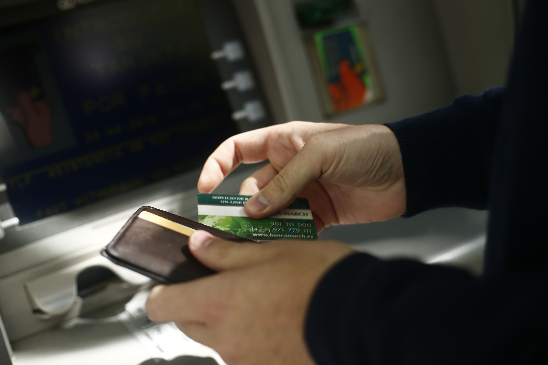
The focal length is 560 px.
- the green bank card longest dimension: 8.6 cm.
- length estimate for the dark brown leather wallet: 8.9 cm.
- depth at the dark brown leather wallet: 33.5 cm.
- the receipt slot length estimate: 10.5 cm.
